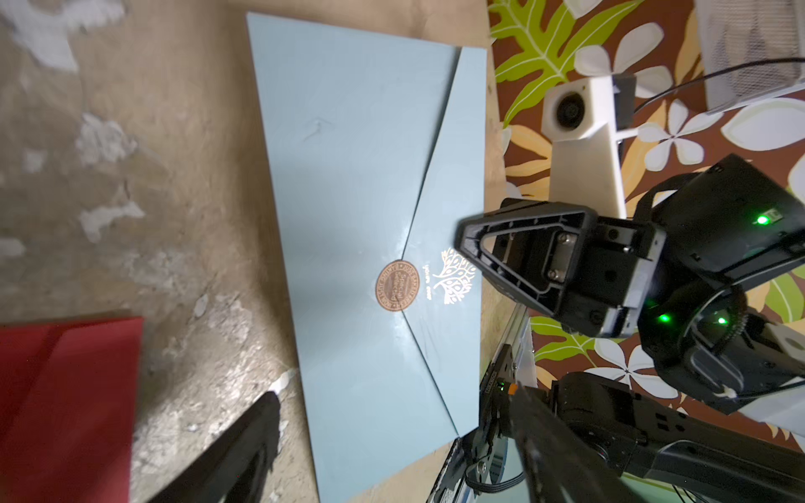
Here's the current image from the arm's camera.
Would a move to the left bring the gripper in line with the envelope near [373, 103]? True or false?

True

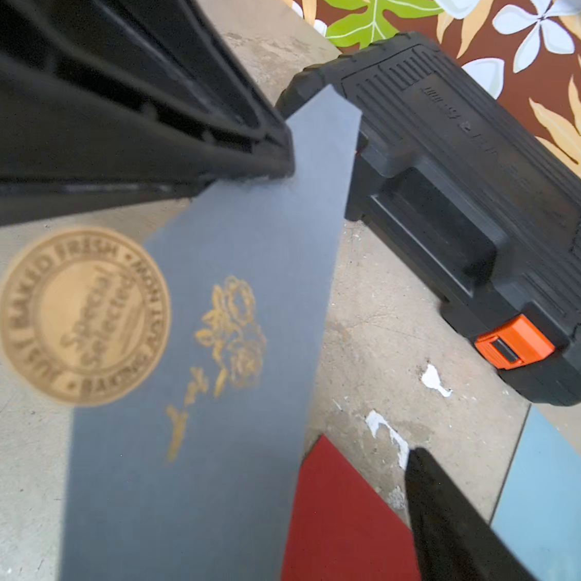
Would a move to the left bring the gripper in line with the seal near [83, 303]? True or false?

True

